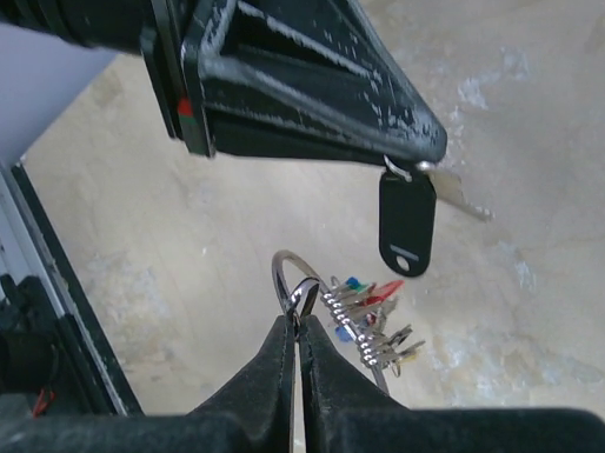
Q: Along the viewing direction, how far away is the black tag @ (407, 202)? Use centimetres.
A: Roughly 16 centimetres.
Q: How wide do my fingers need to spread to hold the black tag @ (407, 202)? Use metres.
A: Roughly 0.02 metres.
